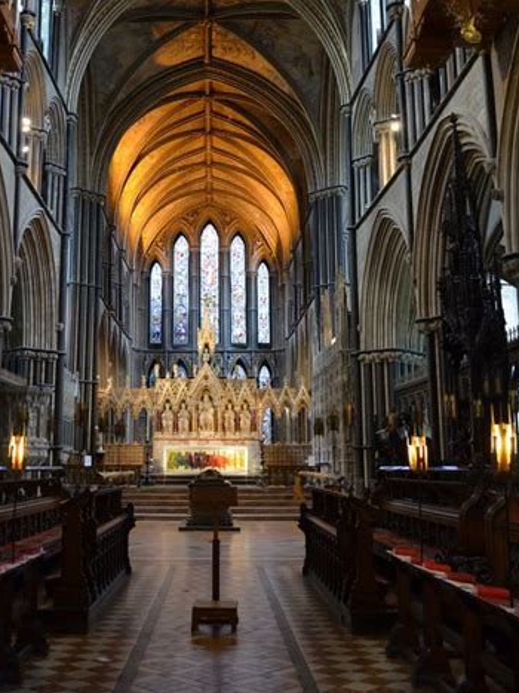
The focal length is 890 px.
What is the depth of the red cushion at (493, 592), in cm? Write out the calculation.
Endpoints: (475, 590), (511, 597)
Actual size ~ 18.4 cm
Size in pixels = sqrt((511 - 475)**2 + (597 - 590)**2) = 37 px
Distance from the camera = focal length * actual size / size in pixels = 890 * 18.4 / 37 = 442.6 cm
